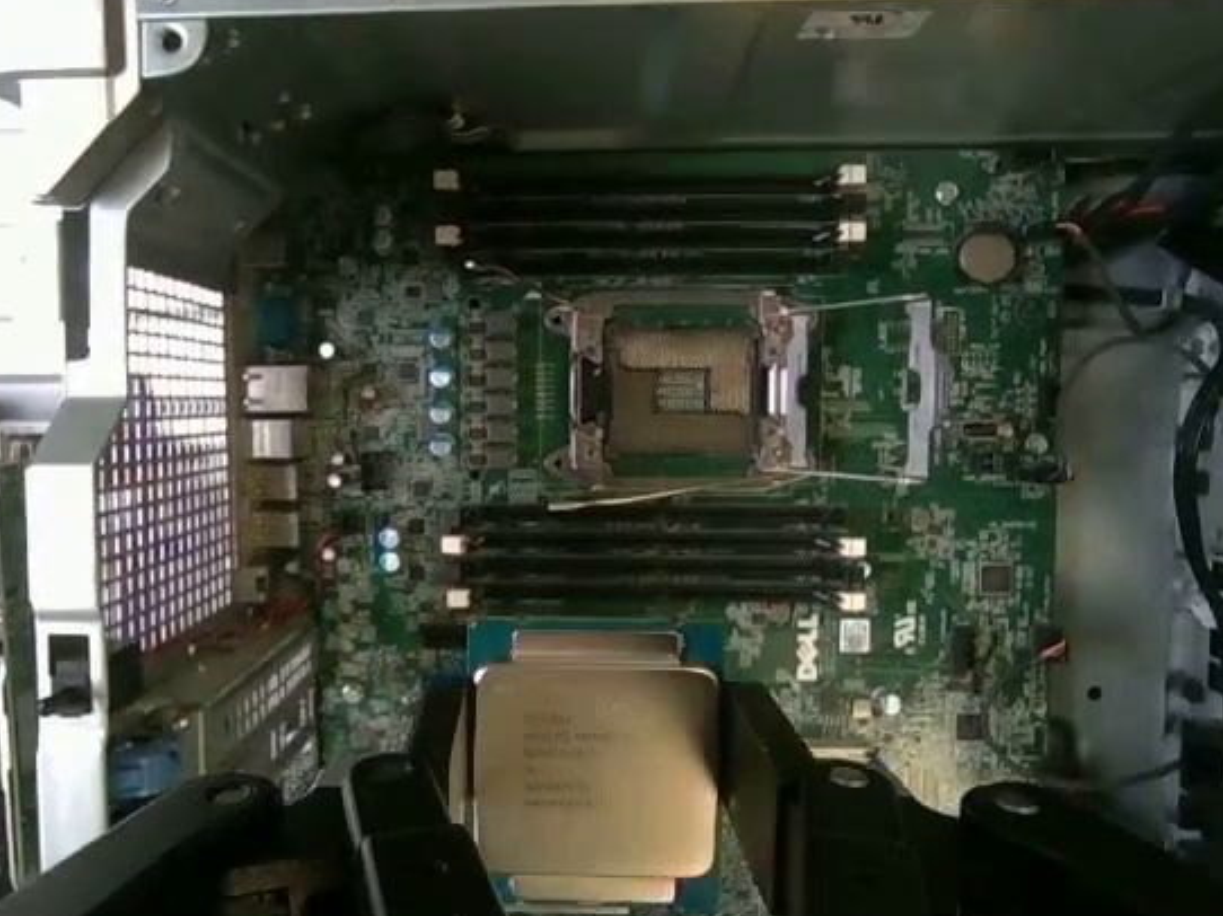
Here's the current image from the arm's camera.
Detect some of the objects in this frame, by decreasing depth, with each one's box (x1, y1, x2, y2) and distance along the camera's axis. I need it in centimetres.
1. black memory slot: [469, 575, 839, 602]; 35.0 cm
2. black memory slot: [460, 546, 860, 582]; 34.9 cm
3. black memory slot: [469, 528, 842, 555]; 34.7 cm
4. metal CPU socket: [605, 325, 756, 460]; 34.4 cm
5. black memory slot: [460, 499, 848, 530]; 34.4 cm
6. green computer motherboard: [239, 151, 1063, 810]; 34.3 cm
7. black memory slot: [463, 219, 839, 257]; 34.0 cm
8. black memory slot: [460, 192, 848, 230]; 34.0 cm
9. black memory slot: [460, 169, 839, 201]; 34.0 cm
10. black memory slot: [469, 246, 846, 280]; 33.9 cm
11. metal CPU socket: [472, 661, 718, 878]; 13.5 cm

